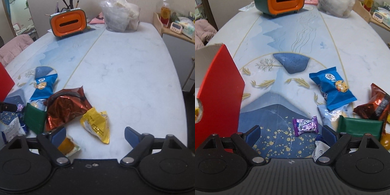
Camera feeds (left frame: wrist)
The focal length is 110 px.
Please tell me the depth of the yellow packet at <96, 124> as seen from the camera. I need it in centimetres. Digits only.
17.2
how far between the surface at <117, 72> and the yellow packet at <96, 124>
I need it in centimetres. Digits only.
17.4
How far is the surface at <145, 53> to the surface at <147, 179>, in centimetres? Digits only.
40.3
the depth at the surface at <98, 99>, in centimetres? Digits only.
24.5
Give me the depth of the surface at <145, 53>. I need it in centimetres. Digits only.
35.4
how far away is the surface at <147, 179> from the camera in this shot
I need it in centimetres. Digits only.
3.8
